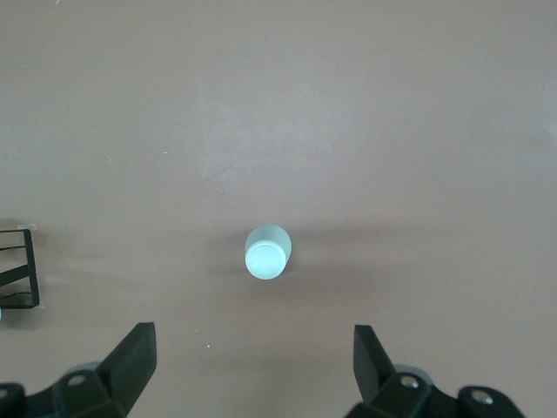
Determine how far the end effector tips are from the mint cup at x=267, y=243. about 293 mm
